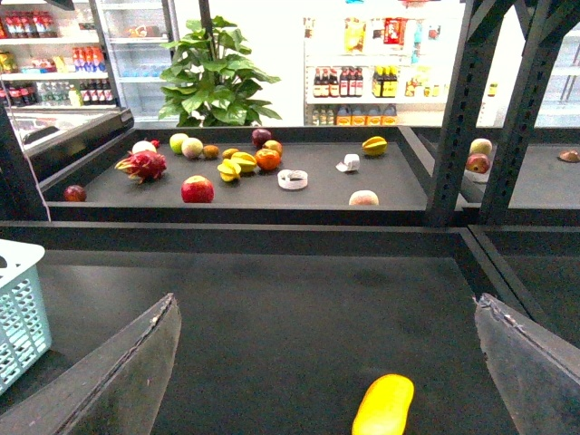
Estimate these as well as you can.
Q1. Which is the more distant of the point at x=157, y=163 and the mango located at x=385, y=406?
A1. point at x=157, y=163

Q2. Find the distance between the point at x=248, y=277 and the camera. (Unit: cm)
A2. 77.5

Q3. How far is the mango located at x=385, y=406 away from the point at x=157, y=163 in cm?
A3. 103.7

